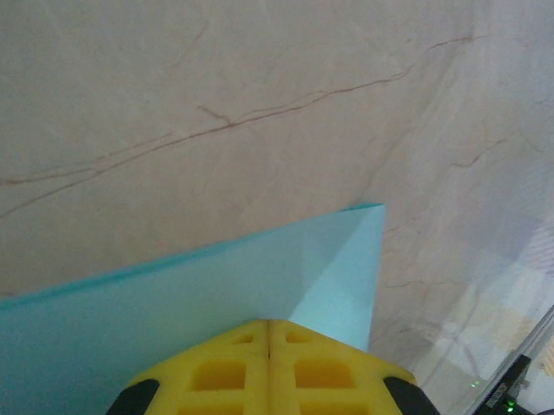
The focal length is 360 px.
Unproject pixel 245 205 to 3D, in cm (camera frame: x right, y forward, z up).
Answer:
(-0.7, 7.7, 0.1)

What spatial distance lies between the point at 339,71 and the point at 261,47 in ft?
0.077

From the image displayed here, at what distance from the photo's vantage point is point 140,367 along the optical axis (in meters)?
0.071

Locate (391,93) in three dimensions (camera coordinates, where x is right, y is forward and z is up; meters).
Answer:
(0.032, 0.100, 0.032)

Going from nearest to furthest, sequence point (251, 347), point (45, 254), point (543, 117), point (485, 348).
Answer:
point (45, 254)
point (251, 347)
point (543, 117)
point (485, 348)

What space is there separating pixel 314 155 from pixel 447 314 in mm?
155

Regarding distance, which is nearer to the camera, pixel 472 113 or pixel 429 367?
pixel 472 113

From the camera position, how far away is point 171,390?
0.060m

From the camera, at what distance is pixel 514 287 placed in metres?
0.291

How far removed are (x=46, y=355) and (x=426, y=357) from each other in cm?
19.2

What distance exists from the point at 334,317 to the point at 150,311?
6.5 cm

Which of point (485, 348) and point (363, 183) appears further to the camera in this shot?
point (485, 348)

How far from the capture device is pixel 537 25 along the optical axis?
15.3 centimetres

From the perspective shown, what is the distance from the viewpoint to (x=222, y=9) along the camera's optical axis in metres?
0.060

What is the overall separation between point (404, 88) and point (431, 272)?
93 mm

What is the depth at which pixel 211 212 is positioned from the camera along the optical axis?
0.072m

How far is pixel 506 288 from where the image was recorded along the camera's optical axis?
274mm

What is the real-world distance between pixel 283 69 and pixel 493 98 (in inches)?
4.51

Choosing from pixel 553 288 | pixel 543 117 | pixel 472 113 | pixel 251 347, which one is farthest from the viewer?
pixel 553 288

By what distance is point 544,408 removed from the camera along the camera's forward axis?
0.632 meters

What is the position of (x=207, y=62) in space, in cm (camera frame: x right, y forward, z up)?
(-1.2, 6.1, 2.5)

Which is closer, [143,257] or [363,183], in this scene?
[143,257]

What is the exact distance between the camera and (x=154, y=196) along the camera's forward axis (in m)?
0.063
